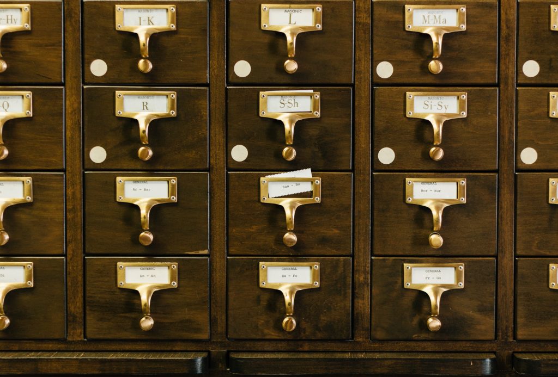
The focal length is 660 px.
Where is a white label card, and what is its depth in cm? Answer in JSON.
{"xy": [289, 185], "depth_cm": 79.8}
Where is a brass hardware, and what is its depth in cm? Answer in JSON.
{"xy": [290, 202], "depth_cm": 79.4}
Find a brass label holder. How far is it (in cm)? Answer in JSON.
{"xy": [289, 286], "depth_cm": 79.8}
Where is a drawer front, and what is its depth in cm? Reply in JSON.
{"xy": [416, 303], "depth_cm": 80.4}
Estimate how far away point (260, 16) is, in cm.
79.2
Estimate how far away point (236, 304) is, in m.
0.81
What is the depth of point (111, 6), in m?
0.80
